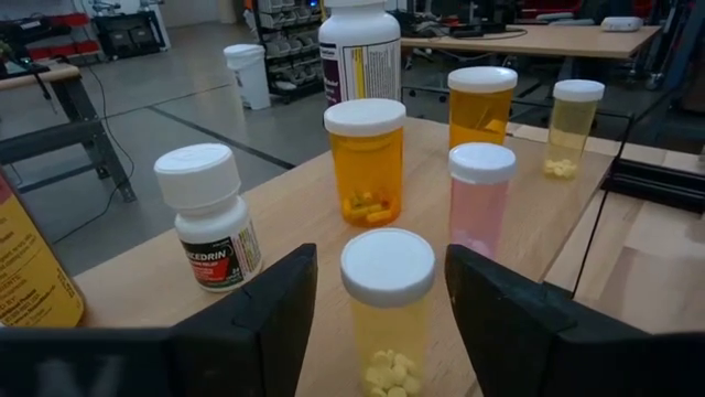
The pink vial at pixel (480, 204) or the pale yellow vial at pixel (384, 342): which is farther from the fingertips of the gripper? pink vial
To place the orange vial at pixel (366, 160) at the pale yellow vial at pixel (384, 342), would a person move it down or up in the picture? down
camera-relative depth of the pale yellow vial at pixel (384, 342) versus the small white bottle: closer or farther? closer
